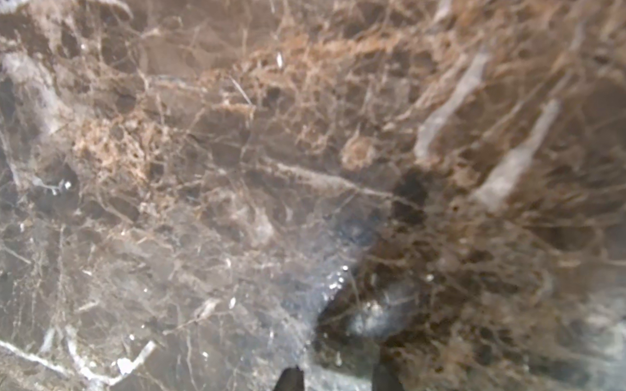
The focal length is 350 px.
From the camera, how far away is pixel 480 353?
8.3cm

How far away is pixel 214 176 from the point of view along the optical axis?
0.10 metres

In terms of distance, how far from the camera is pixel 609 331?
6.9cm

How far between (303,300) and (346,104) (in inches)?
2.08

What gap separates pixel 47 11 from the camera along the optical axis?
0.373 ft

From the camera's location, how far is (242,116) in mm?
93

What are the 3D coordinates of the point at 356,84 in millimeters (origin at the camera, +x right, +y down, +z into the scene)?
(10, -23, 78)

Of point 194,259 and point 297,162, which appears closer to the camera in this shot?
point 297,162

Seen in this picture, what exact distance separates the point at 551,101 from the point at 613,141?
0.042ft

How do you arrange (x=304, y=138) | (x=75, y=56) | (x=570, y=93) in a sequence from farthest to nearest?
(x=75, y=56)
(x=304, y=138)
(x=570, y=93)

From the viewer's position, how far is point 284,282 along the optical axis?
0.335 ft

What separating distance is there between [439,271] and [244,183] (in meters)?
0.06

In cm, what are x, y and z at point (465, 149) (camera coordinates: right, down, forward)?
(3.2, -0.9, 7.2)

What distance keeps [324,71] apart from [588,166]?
0.06 metres

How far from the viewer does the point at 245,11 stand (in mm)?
85

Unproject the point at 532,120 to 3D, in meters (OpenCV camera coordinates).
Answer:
(0.043, -0.014, 0.065)

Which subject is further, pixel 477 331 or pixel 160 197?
pixel 160 197

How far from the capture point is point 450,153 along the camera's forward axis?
2.89 inches

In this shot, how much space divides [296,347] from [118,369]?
9.1 cm

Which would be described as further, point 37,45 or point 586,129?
point 37,45

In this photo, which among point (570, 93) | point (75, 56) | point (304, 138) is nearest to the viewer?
point (570, 93)

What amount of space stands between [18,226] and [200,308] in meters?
0.09

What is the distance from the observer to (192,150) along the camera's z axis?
0.10 meters
